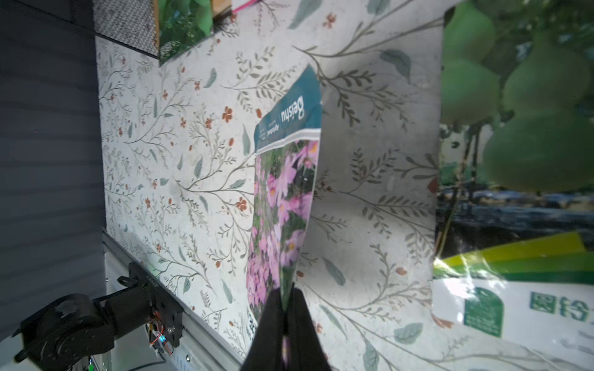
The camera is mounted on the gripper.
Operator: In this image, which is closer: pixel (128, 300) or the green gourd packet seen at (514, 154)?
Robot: The green gourd packet seen at (514, 154).
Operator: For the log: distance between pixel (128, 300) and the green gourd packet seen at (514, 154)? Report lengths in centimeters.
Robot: 51 cm.
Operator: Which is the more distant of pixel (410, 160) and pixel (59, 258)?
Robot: Pixel (59, 258).
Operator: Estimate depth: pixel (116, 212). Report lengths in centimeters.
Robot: 48 cm.
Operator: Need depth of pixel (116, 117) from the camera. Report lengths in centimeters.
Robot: 44 cm.
